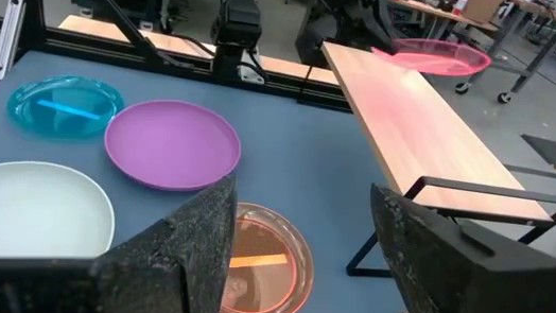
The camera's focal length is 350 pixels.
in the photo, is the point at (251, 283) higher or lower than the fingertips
lower

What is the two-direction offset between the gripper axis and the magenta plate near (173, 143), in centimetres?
15.0 left, 14.5 down

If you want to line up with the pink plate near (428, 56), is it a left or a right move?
right

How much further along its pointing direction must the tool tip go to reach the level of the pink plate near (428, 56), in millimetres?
353

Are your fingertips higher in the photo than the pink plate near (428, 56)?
no

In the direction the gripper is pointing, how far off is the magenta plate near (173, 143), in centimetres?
38.4

